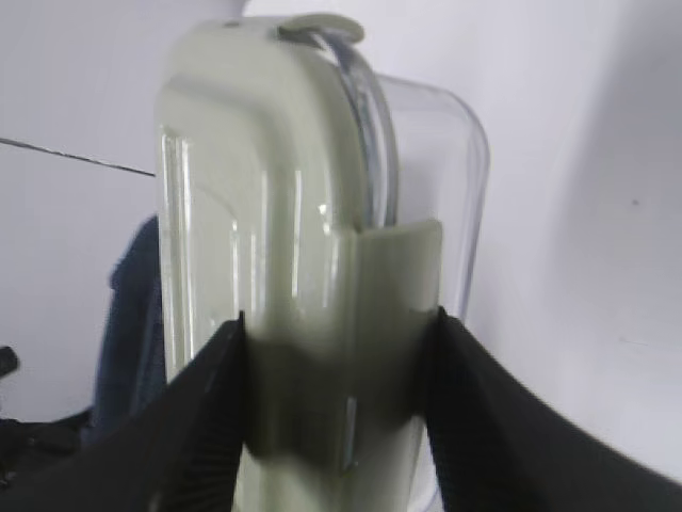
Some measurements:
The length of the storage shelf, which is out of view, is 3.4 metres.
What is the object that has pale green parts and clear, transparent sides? A lidded plastic container
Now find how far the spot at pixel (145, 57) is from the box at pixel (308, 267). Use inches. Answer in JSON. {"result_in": 27.5}
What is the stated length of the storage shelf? The stated length of the storage shelf is 3.4 metres.
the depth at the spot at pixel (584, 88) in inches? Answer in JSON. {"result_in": 11.5}
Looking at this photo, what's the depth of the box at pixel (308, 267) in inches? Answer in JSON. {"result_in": 3.8}
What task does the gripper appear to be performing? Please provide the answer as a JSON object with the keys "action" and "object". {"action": "gripping", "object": "pale green and clear container"}
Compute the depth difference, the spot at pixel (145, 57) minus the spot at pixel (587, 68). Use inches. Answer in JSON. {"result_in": 16.1}
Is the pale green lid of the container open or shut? It appears shut.
